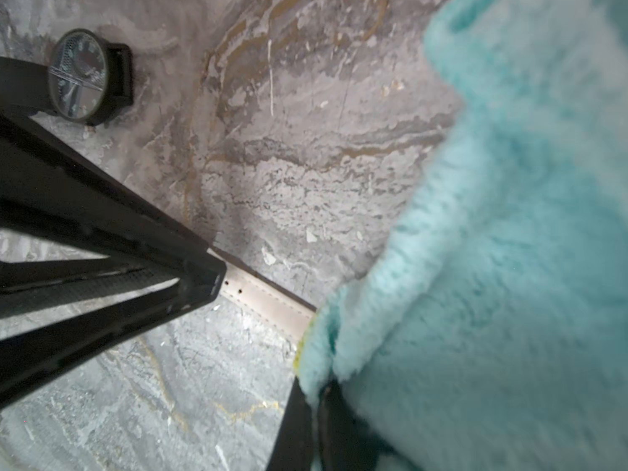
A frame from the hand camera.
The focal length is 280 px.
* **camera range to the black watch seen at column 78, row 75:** 14 cm
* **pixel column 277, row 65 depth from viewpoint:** 10 cm
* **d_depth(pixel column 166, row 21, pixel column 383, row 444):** 5 cm
